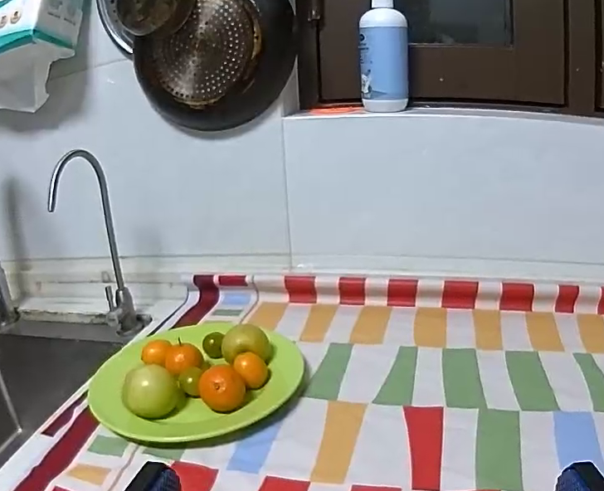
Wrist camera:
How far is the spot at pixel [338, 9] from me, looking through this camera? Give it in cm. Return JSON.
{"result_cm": 65}
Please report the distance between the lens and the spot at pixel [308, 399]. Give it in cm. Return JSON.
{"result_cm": 46}
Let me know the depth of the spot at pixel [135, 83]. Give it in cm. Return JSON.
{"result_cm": 68}
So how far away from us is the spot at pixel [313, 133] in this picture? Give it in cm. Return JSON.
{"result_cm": 64}
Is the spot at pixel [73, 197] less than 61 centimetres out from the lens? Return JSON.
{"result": false}
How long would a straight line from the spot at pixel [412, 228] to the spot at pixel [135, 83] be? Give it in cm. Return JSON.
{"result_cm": 44}
